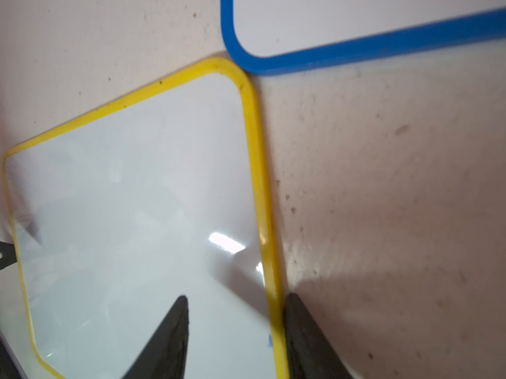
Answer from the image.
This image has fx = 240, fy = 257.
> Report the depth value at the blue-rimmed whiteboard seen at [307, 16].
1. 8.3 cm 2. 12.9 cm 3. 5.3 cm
1. 8.3 cm
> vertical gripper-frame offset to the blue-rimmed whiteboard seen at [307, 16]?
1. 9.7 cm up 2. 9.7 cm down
1. 9.7 cm up
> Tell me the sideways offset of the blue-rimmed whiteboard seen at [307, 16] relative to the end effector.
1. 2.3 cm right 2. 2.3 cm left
1. 2.3 cm right
